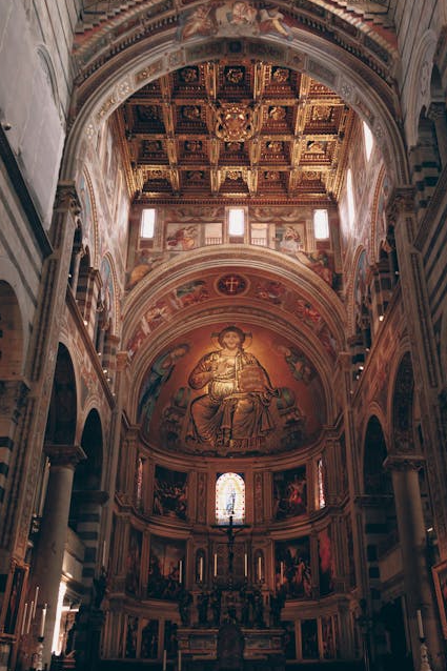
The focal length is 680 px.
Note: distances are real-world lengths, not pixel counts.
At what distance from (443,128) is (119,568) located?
1786 centimetres

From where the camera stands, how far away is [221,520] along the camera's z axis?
30.0 meters

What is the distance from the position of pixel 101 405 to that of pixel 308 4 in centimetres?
1320

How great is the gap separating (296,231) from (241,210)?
2.39 m

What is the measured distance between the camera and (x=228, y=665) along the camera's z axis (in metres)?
15.4

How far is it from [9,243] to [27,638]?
25.5ft

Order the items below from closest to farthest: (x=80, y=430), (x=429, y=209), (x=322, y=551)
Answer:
(x=429, y=209) → (x=80, y=430) → (x=322, y=551)

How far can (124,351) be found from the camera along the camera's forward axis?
24.6 m

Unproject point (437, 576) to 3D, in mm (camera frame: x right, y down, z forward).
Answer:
(3884, 4391, 12275)

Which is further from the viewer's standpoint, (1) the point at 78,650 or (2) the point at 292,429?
(2) the point at 292,429

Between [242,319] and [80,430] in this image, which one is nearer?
[80,430]

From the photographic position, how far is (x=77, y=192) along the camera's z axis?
17.0 meters

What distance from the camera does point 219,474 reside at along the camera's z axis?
3055 centimetres

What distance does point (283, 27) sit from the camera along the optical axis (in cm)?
1931

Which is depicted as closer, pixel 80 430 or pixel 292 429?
pixel 80 430

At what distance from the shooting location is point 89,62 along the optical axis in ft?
60.5

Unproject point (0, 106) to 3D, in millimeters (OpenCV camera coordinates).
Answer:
(-4050, -4154, 12461)

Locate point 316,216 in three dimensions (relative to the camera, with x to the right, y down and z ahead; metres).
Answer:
(3.73, -4.80, 27.42)

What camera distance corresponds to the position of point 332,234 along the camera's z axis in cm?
2684

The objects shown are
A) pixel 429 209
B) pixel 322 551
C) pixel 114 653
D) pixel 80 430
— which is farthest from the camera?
pixel 322 551

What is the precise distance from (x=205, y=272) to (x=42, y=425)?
47.0 feet

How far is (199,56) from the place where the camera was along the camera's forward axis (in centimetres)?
2018

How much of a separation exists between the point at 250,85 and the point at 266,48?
9.72ft
